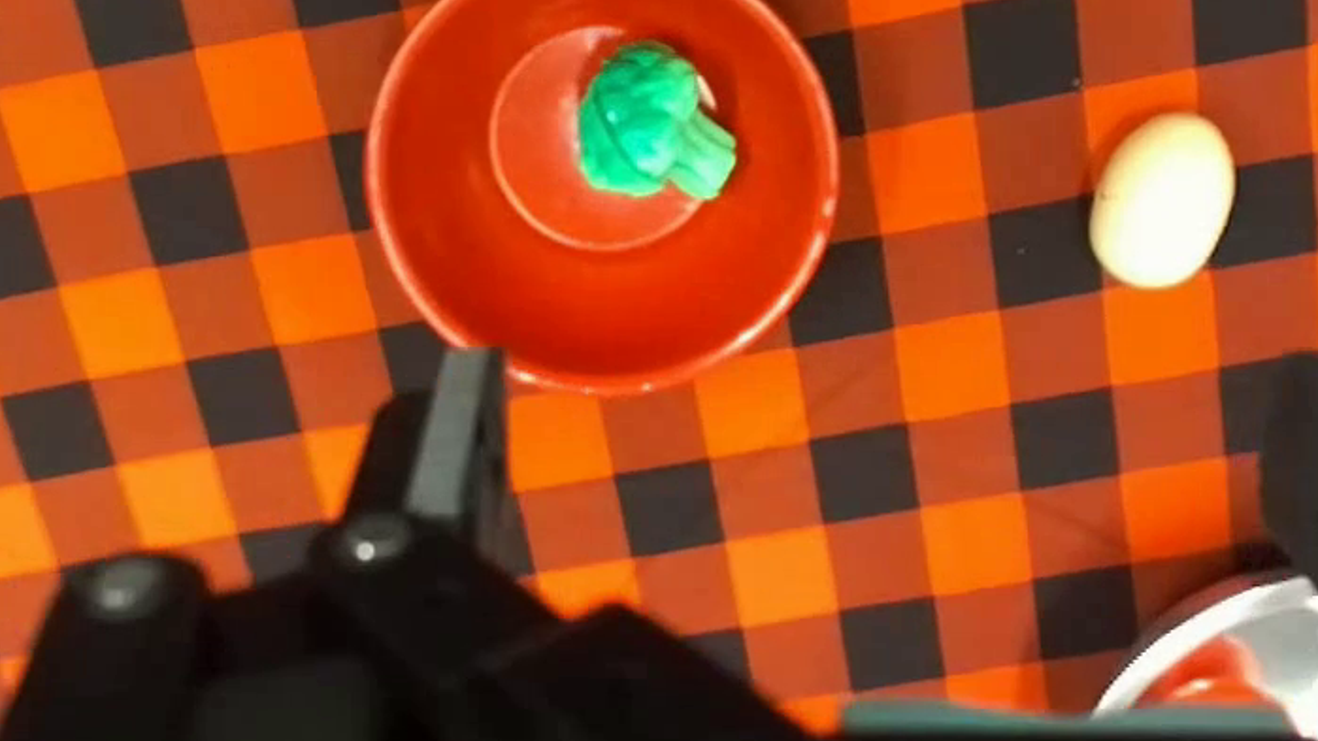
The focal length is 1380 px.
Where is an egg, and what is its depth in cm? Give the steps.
Location: (1164, 202)
Edges: (1134, 287), (1192, 112)
Size in the image = sqrt((1192 - 1134)**2 + (287 - 112)**2) = 184 px
Real size ~ 6.9 cm
Distance from the camera = focal length * real size / size in the image = 1380 * 6.9 / 184 = 51.8 cm
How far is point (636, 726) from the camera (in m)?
0.089
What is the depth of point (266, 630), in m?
0.113
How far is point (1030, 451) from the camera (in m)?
0.571
